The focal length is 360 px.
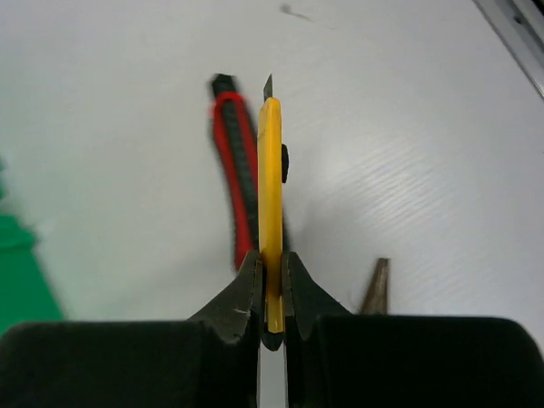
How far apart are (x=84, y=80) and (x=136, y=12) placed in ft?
0.22

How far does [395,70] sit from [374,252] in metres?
0.12

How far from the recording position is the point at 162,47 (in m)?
0.27

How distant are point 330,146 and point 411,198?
6.4cm

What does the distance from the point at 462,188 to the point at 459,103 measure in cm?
5.6

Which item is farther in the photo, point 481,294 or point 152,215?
point 152,215

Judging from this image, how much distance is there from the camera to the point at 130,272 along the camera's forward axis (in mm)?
272

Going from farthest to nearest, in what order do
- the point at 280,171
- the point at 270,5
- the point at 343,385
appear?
the point at 270,5 → the point at 280,171 → the point at 343,385

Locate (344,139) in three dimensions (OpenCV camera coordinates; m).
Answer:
(0.050, -0.044, 0.244)

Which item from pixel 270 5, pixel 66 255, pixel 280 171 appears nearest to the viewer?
pixel 280 171

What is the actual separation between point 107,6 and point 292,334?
0.31 m

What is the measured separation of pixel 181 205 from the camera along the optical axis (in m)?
0.27

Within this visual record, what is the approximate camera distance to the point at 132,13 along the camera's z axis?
0.921 feet

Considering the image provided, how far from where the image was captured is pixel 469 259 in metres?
0.23

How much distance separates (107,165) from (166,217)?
0.07m

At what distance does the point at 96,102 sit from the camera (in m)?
0.28

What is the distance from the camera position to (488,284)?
223mm

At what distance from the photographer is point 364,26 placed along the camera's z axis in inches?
9.63

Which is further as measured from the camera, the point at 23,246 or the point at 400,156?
the point at 23,246

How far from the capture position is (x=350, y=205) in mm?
242

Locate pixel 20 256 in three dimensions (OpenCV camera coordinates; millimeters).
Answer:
(-188, 39, 267)

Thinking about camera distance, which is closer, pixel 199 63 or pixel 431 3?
pixel 431 3

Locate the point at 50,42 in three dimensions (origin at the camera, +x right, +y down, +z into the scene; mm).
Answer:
(-183, -134, 295)
